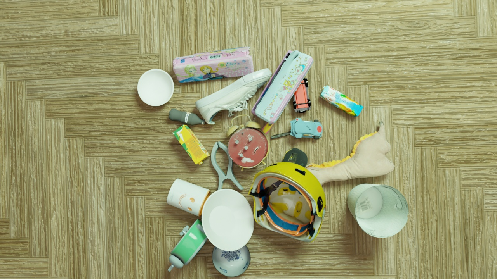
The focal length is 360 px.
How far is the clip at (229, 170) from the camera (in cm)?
106.6
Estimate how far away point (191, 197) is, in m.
1.006
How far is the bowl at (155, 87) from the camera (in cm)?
107.6
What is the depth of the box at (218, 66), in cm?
105.5
